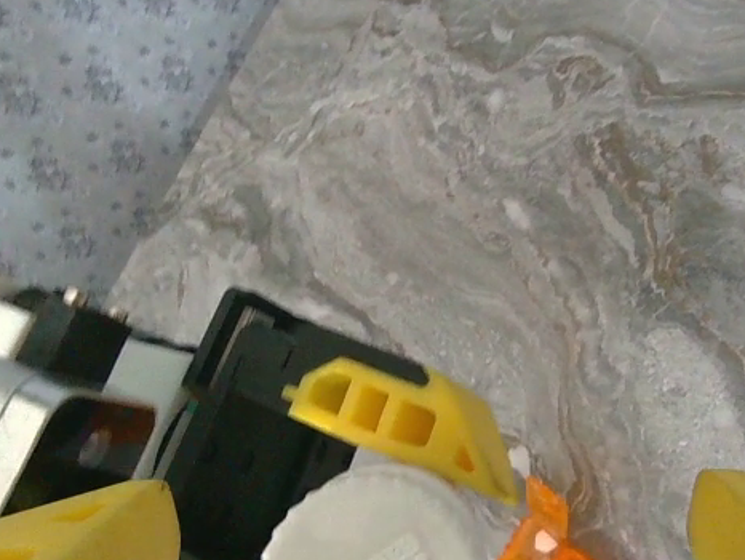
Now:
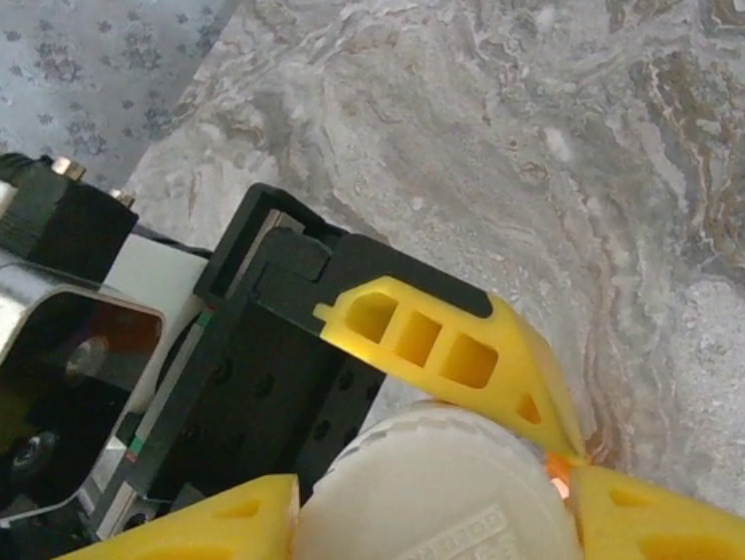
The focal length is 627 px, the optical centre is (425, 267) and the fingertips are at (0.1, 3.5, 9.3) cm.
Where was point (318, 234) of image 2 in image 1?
[287, 325]
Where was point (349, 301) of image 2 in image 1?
[311, 381]
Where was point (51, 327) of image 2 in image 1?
[67, 424]
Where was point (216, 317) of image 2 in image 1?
[202, 405]
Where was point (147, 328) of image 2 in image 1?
[142, 421]
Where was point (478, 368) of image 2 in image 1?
[420, 429]
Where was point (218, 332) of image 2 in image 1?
[203, 417]
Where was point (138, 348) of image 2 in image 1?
[134, 438]
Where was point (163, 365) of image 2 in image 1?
[159, 449]
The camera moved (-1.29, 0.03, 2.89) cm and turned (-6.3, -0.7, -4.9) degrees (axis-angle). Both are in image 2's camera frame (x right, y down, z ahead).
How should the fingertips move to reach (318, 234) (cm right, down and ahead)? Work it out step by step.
Same point in image 1: (287, 325)
Lens distortion: small
Without the rotation = (287, 325) rotated by (6.3, 0.7, 4.9) degrees = (294, 244)
Shift in x = 294 − 318 = -24 px
Pixels from centre = 294 − 425 = -131 px
Depth = (focal length × move right − pixels from centre × move ahead) / shift = (627 × (-1.29) − (-131) × 2.89) / (-24) = (-808.83 − (-378.59)) / (-24) = -430.24 / (-24) = 17.9 cm
Right of the camera = (x − centre x) × depth / focal length = (318 − 425) × 17.9 / 627 = -3.1 cm
Down from the camera = (y − centre y) × depth / focal length = (234 − 267) × 17.9 / 627 = -0.9 cm
From the fingertips = (right, down, depth) − fingertips = (-3.1, -0.9, 17.9) − (0.1, 3.5, 9.3) = (-3.2, -4.4, 8.6) cm
Is that point where the fingertips would close? no
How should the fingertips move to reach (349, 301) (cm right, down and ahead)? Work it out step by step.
Same point in image 1: (311, 381)
Lens distortion: small
Without the rotation = (311, 381) rotated by (6.3, 0.7, 4.9) degrees = (314, 301)
Shift in x = 314 − 349 = -35 px
Pixels from centre = 314 − 425 = -111 px
Depth = (focal length × move right − pixels from centre × move ahead) / shift = (627 × (-1.29) − (-111) × 2.89) / (-35) = (-808.83 − (-320.79)) / (-35) = -488.04 / (-35) = 13.9 cm
Right of the camera = (x − centre x) × depth / focal length = (349 − 425) × 13.9 / 627 = -1.7 cm
Down from the camera = (y − centre y) × depth / focal length = (301 − 267) × 13.9 / 627 = 0.8 cm
From the fingertips = (right, down, depth) − fingertips = (-1.7, 0.8, 13.9) − (0.1, 3.5, 9.3) = (-1.8, -2.7, 4.6) cm
Is that point where the fingertips would close? no
